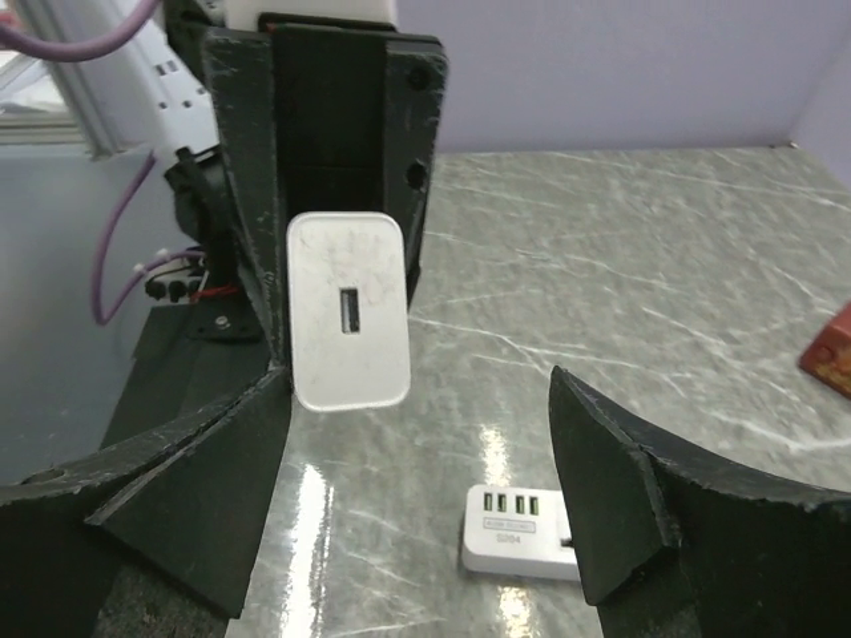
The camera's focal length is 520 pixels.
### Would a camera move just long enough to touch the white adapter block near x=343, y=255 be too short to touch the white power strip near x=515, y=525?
Yes

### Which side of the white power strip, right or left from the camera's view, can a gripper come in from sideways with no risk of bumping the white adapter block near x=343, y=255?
Right

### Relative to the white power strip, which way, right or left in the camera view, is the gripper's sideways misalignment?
Left

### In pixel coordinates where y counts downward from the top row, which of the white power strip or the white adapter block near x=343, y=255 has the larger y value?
The white power strip

